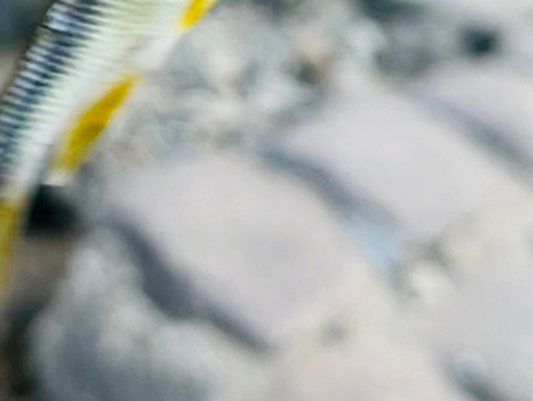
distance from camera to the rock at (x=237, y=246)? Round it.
170 cm
